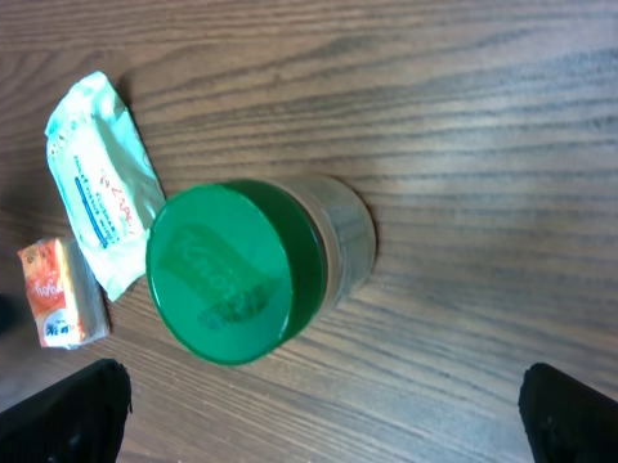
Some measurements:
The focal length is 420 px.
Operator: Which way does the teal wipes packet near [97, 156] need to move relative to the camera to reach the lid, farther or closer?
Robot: Closer.
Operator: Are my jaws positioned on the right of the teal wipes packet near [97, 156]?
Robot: Yes.
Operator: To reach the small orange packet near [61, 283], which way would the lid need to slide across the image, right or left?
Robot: Left.
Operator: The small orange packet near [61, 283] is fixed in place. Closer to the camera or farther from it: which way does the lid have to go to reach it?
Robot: Farther.
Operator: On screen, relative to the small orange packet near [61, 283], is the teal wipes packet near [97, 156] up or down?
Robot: Up.
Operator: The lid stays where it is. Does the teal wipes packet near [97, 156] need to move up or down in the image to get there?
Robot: Down.
